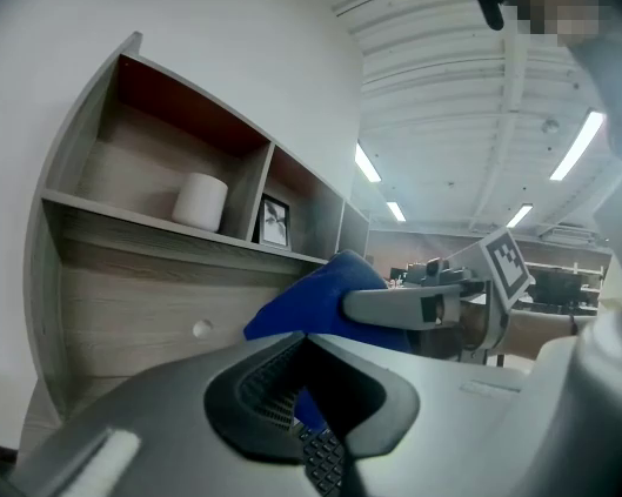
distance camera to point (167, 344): 30.1 centimetres
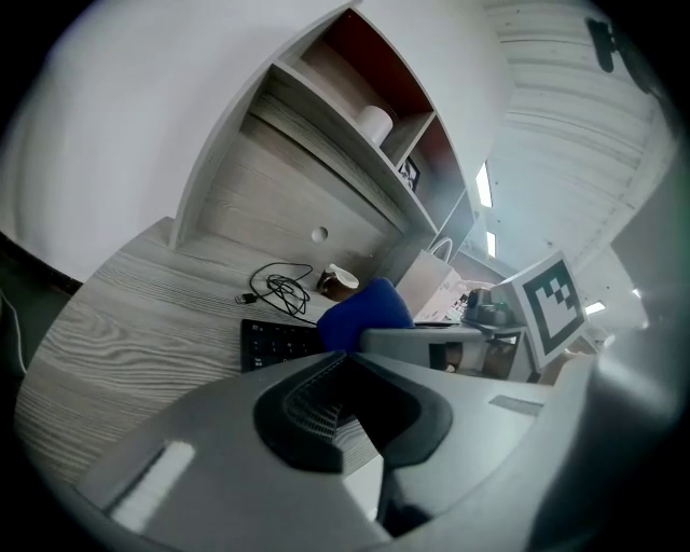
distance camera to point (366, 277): 67.3 centimetres
